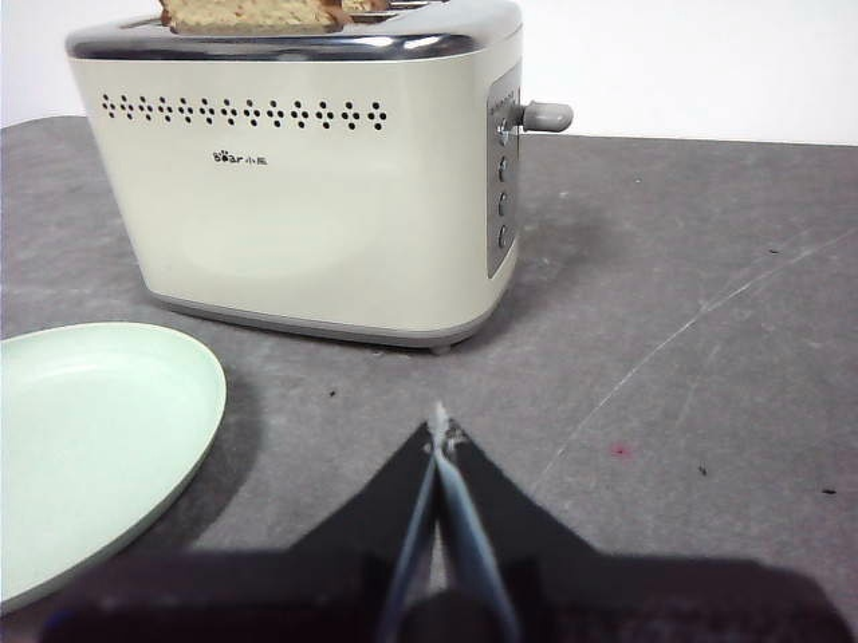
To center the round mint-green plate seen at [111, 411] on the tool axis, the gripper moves 17.8 cm to the left and 9.4 cm down.
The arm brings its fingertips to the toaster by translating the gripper 6.4 cm to the left, 2.7 cm up and 20.2 cm forward.
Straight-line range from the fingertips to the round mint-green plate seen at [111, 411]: 26.6 cm.
